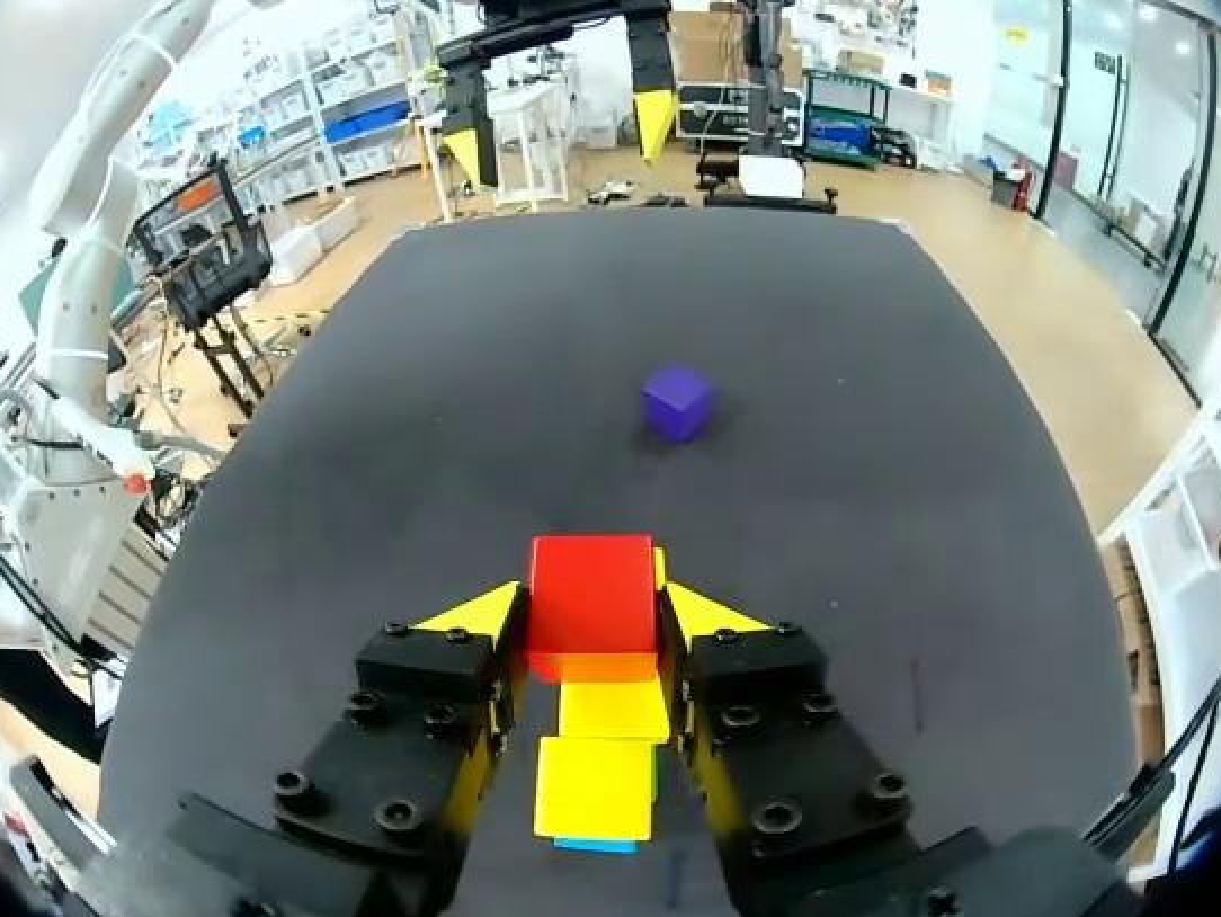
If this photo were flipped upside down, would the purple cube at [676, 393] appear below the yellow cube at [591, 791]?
yes

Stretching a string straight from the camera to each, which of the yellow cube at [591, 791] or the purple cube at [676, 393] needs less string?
the yellow cube

